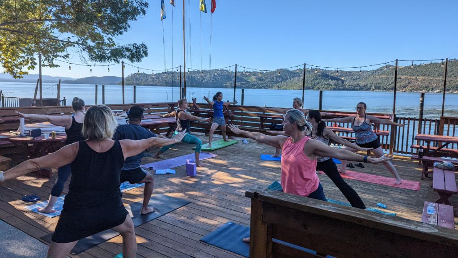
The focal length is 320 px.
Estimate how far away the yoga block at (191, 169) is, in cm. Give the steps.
Edges: (191, 162), (191, 176)
Real span ≈ 29.2 cm
Span in pixels = 176 - 162 = 14 px
Depth = focal length * real span / span in pixels = 320 * 29.2 / 14 = 667.4 cm
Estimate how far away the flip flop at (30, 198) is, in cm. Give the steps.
Edges: (21, 199), (40, 197)
Real span ≈ 29.0 cm
Span in pixels = sqrt((40 - 21)^2 + (199 - 197)^2) = 19 px
Depth = focal length * real span / span in pixels = 320 * 29.0 / 19 = 488.4 cm
